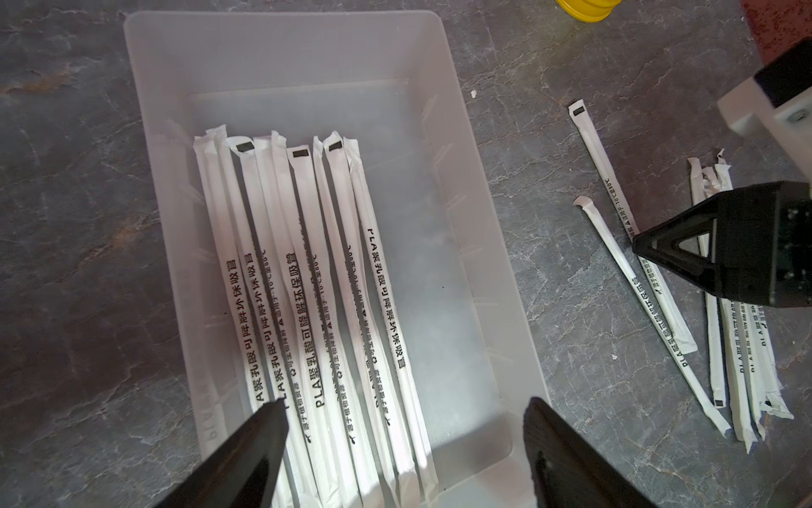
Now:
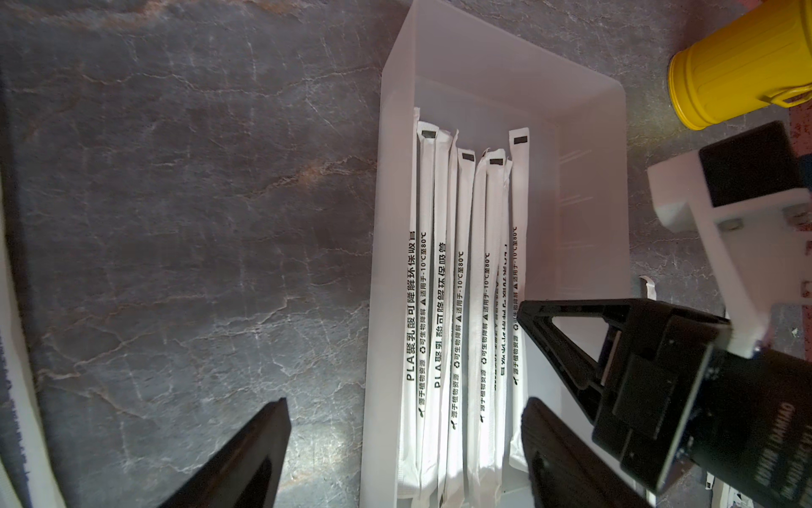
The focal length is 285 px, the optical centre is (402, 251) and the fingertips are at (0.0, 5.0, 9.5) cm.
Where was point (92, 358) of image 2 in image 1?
out of view
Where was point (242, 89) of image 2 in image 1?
[26, 178]
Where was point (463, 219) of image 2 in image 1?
[309, 220]
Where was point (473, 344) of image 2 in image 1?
[356, 346]
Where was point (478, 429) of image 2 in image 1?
[385, 435]
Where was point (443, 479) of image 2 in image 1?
[354, 500]
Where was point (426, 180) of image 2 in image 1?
[253, 195]
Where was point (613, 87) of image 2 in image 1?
[428, 19]
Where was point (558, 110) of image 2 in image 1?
[396, 64]
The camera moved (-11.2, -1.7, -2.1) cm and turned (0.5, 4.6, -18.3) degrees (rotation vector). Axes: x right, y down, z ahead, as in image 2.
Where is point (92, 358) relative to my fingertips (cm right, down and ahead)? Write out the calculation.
Match in image 1: out of view, so can't triangulate
Depth: about 13.6 cm
Right of the camera: about -14.9 cm
Down from the camera: about 4.8 cm
From the fingertips = (right, down, depth) - fingertips = (-14.9, 4.8, 13.6) - (0.0, 5.0, 9.5) = (-14.9, -0.2, 4.1) cm
Between the fingers? no
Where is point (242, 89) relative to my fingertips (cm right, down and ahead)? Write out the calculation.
Match in image 1: (26, 178)
Lens distortion: small
Without the rotation = (26, 178) rotated by (-0.5, -4.6, 18.3) degrees = (7, 42)
Parallax in x = 7 - 242 = -235 px
Pixels from centre = 7 - 402 = -395 px
Depth = (focal length * move right - pixels from centre * move ahead) / parallax = (285 * (-11.2) - (-395) * (-2.1)) / (-235) = (-3192 - 829.5) / (-235) = -4021.5 / (-235) = 17.1 cm
Right of the camera: about -9.6 cm
Down from the camera: about -9.1 cm
From the fingertips = (right, down, depth) - fingertips = (-9.6, -9.1, 17.1) - (0.0, 5.0, 9.5) = (-9.6, -14.1, 7.6) cm
Between the fingers? no
